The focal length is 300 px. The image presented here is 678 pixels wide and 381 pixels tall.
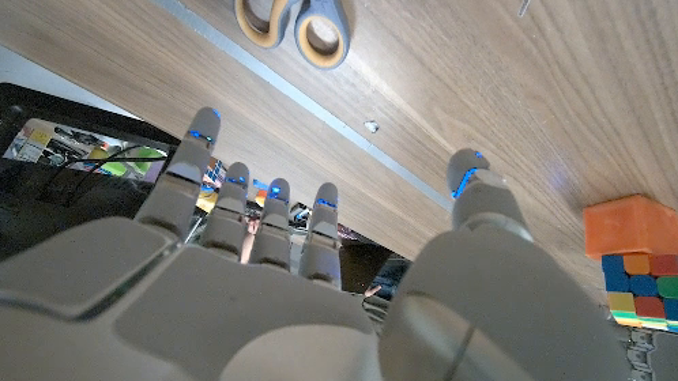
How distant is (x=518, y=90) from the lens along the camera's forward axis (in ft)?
0.780

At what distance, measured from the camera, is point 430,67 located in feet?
0.777

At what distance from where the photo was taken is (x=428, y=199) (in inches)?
18.05

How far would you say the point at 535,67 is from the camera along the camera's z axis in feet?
0.708

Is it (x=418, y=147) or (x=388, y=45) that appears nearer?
(x=388, y=45)

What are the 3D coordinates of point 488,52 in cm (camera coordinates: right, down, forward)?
(10.4, -8.9, 21.5)

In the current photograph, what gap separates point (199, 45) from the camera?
27.4 centimetres

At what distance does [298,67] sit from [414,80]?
10.2cm

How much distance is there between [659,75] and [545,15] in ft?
0.294

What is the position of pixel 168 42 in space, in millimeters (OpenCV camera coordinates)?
(-160, -127, 280)

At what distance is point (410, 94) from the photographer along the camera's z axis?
0.885 feet

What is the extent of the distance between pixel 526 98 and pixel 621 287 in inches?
8.73

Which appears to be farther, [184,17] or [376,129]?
[376,129]

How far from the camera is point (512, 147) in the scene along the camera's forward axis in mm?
303

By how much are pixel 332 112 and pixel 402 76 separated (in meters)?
0.090

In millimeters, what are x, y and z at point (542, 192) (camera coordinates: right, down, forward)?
(244, 3, 368)

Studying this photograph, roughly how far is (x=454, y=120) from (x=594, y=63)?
10.4cm

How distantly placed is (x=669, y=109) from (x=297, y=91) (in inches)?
11.43

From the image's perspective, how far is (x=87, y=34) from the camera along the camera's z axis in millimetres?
295

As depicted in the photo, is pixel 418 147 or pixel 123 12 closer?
pixel 123 12

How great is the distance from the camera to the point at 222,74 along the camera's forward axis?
303 mm
